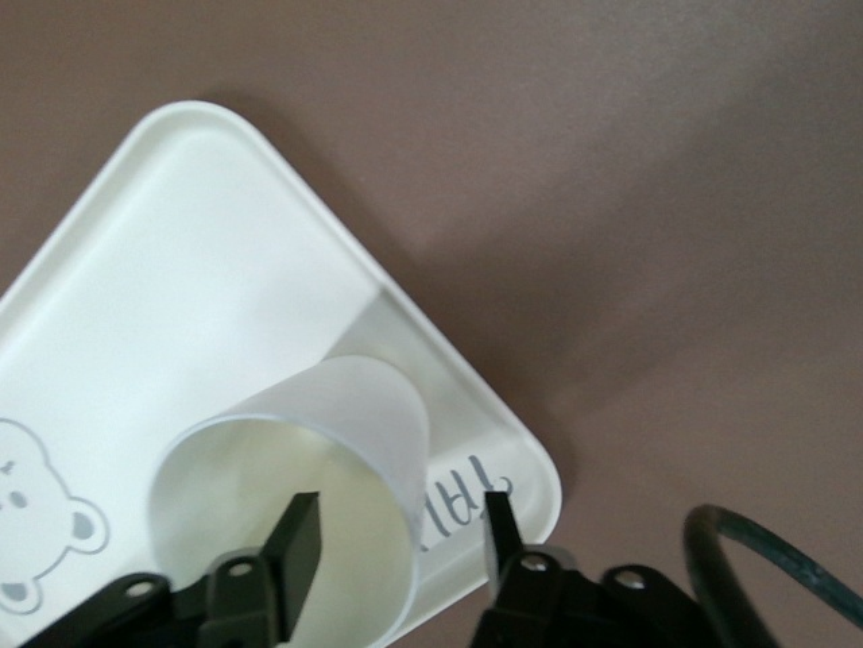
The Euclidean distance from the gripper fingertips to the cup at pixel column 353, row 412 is 4cm.
